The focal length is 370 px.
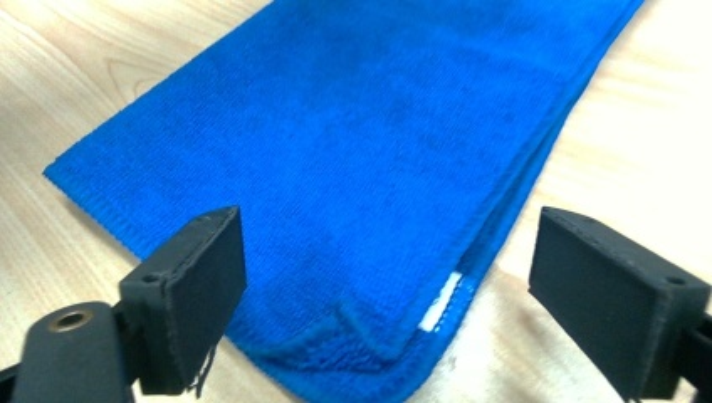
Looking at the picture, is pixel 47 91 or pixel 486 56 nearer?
pixel 486 56

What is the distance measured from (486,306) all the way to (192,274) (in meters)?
0.085

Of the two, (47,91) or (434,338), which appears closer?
(434,338)

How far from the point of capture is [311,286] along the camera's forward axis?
0.097 m

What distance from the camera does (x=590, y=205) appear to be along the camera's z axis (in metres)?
0.126

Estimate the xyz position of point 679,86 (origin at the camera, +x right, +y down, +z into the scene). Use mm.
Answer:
(134, -47, 150)

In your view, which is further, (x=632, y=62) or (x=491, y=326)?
(x=632, y=62)

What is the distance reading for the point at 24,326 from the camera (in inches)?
4.81

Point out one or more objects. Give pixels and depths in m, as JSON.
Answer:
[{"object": "small white tag", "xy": [440, 309], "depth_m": 0.102}]

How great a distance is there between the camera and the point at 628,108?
5.75 inches

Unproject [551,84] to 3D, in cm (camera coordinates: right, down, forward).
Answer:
(8.2, -4.9, 15.1)

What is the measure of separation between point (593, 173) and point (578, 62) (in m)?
0.055

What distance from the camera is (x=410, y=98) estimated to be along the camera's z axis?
0.152 m

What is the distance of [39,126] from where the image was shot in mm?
172

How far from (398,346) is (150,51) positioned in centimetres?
19.8

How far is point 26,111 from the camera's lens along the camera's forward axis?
0.586ft

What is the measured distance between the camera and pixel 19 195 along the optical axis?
5.97 inches

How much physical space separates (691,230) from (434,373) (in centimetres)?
9.8
